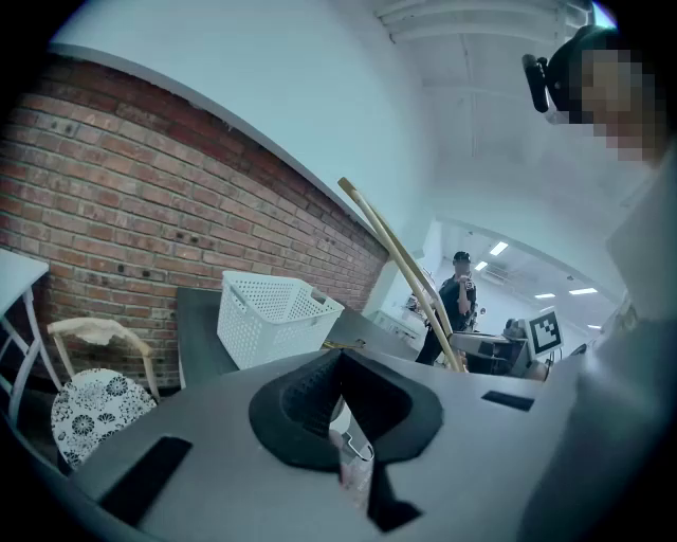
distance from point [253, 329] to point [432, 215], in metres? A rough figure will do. ~2.19 meters
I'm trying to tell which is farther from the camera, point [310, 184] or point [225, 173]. That's point [310, 184].
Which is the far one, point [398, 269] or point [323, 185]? Point [398, 269] is farther.
